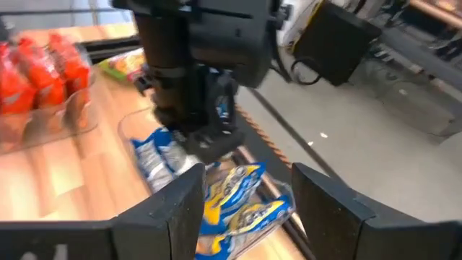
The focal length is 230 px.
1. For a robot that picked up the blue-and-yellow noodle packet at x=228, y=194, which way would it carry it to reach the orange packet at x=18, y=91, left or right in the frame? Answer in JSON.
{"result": "left"}
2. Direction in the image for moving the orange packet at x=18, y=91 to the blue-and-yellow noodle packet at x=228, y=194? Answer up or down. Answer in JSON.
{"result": "down"}
